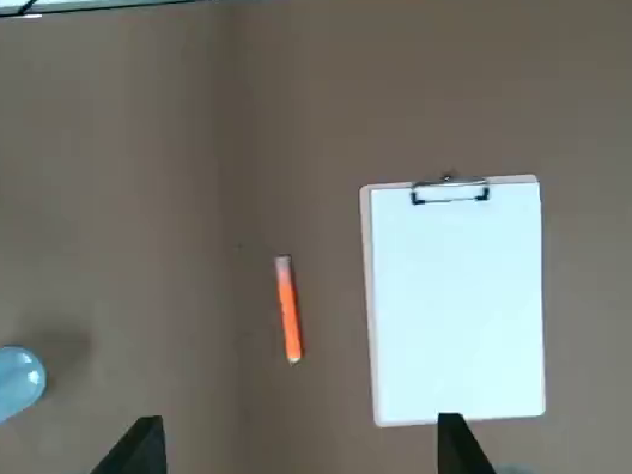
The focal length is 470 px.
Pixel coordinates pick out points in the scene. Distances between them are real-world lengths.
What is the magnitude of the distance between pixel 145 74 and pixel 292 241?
27.3cm

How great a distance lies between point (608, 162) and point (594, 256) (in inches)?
4.71

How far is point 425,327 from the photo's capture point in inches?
22.86

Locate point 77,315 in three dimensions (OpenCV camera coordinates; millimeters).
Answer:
(-302, 100, 591)

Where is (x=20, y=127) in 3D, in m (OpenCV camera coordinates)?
(-0.366, -0.135, 0.588)

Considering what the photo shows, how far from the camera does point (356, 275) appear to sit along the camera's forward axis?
581mm

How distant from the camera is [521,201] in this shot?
57.3 cm

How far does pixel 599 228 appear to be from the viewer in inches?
22.48

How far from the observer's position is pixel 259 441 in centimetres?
58.9

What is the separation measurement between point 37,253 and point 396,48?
51.6cm

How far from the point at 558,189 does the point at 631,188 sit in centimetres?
9.3

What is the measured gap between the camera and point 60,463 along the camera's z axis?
597 millimetres

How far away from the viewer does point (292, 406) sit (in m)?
0.587

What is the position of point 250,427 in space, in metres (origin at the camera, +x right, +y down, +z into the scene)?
(-0.084, 0.246, 0.589)

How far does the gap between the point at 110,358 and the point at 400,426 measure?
381mm

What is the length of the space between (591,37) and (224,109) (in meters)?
0.462

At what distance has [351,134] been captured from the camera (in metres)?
0.577

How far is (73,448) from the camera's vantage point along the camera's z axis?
0.596 meters
